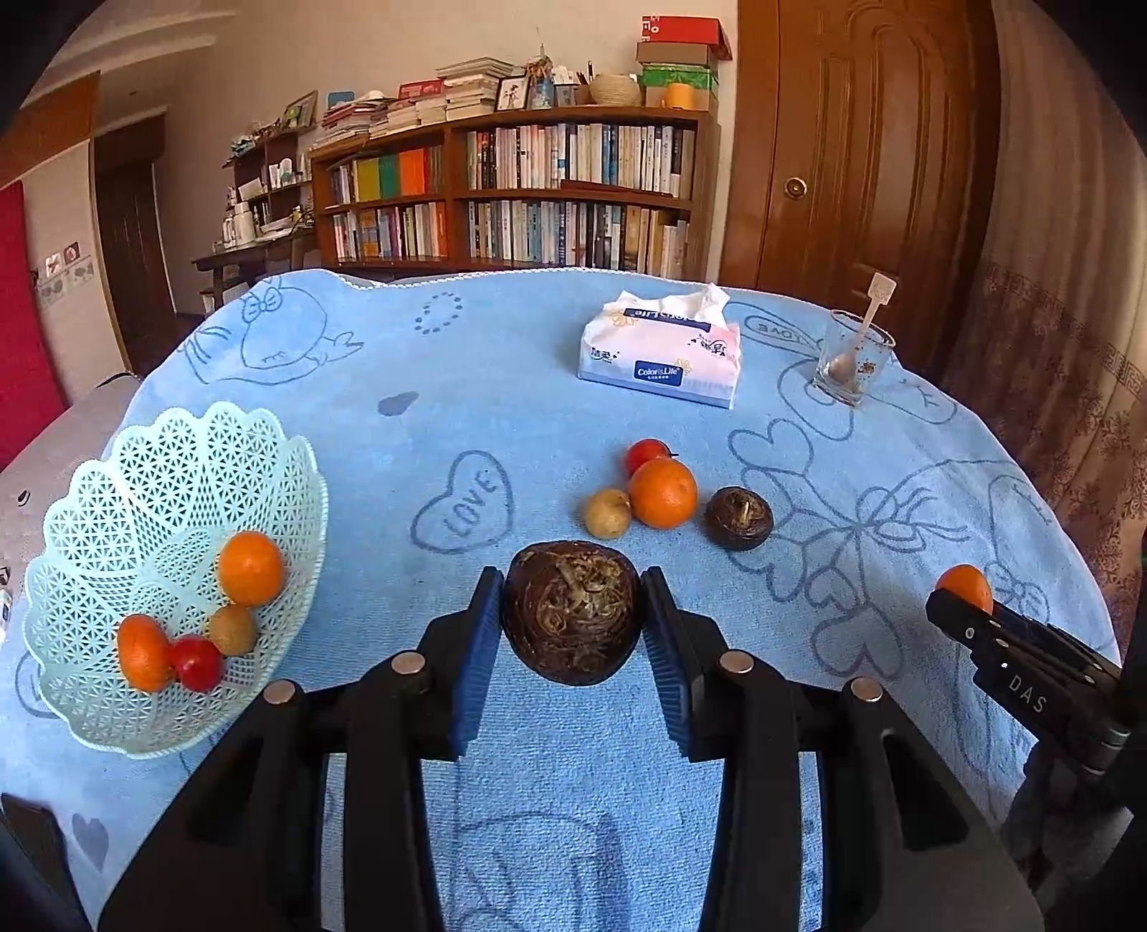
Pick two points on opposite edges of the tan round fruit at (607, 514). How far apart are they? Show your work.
Real size ≈ 2.5 cm
Opposite edges: (583, 514), (631, 514)
Apparent size = 631 − 583 = 48 px
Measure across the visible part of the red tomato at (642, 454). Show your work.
Real size ≈ 2.8 cm
Opposite edges: (623, 464), (664, 444)
Apparent size = √((664 − 623)² + (464 − 444)²) = 46 px
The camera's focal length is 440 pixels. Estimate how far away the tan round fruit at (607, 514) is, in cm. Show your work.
Distance from the camera = focal length × real size / apparent size = 440 × 2.5 / 48 = 22.9 cm
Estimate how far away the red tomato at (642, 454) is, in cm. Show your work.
Distance from the camera = focal length × real size / apparent size = 440 × 2.8 / 46 = 26.8 cm
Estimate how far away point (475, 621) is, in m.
0.091
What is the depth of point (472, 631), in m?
0.087
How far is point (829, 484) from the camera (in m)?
0.274
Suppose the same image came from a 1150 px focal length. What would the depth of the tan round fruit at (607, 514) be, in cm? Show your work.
Distance from the camera = focal length × real size / apparent size = 1150 × 2.5 / 48 = 59.9 cm
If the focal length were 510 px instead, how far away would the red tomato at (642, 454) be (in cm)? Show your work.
Distance from the camera = focal length × real size / apparent size = 510 × 2.8 / 46 = 31.0 cm
